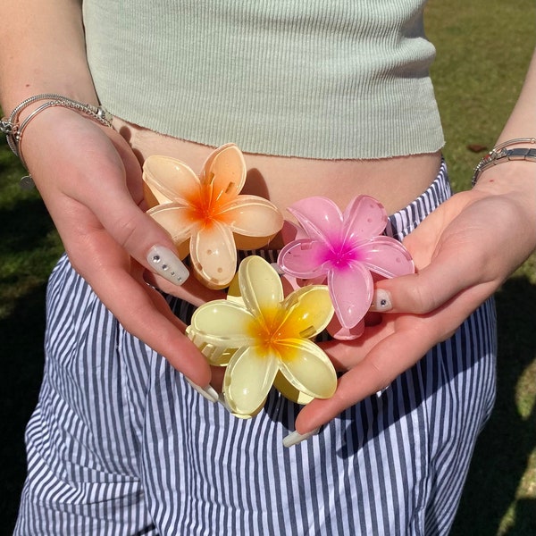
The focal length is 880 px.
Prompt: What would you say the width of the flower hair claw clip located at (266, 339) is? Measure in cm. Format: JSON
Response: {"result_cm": 7.9}

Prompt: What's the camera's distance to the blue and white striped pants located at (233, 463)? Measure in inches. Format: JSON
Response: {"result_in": 21.5}

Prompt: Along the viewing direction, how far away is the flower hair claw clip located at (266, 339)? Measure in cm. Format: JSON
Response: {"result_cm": 51.0}

